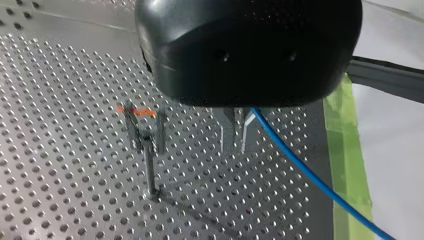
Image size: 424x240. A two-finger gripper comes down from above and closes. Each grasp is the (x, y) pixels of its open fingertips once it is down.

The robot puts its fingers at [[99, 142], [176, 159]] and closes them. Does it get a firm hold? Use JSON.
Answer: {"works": false, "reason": "slips"}

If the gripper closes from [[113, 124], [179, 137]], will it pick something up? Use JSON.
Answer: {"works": true}

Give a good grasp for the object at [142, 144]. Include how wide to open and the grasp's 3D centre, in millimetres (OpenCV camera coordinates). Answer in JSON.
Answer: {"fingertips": [[118, 153], [169, 111]], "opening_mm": 58, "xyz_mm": [-60, 1, 258]}

